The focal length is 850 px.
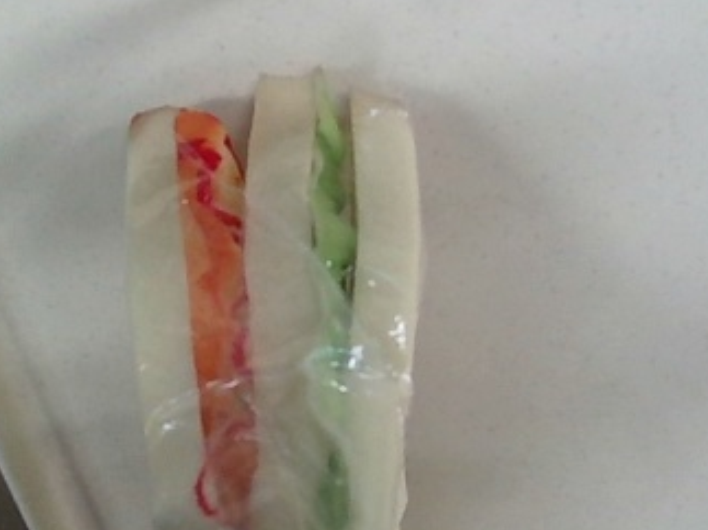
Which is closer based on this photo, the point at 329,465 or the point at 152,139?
the point at 329,465

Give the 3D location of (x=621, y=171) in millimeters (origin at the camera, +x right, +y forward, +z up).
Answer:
(56, 178, 20)

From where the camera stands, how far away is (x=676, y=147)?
17.5 cm

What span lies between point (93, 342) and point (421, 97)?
0.10 m

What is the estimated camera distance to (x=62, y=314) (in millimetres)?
200

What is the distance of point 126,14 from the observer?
0.570ft

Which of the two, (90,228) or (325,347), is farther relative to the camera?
(90,228)

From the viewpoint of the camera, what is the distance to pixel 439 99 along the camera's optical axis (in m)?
0.17

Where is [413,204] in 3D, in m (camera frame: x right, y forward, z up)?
(0.010, 0.149, 0.011)

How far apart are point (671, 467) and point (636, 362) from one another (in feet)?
0.10

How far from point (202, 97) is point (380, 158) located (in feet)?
0.16

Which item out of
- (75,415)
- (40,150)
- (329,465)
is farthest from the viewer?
(75,415)

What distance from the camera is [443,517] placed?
212 mm

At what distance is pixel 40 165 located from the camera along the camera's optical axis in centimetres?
18.7

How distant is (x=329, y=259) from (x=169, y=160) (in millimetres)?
35

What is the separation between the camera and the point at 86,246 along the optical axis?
0.634ft

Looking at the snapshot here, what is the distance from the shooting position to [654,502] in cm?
20.6

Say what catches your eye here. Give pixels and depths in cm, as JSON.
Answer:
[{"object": "wrapped sandwich", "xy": [277, 388], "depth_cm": 12.7}]
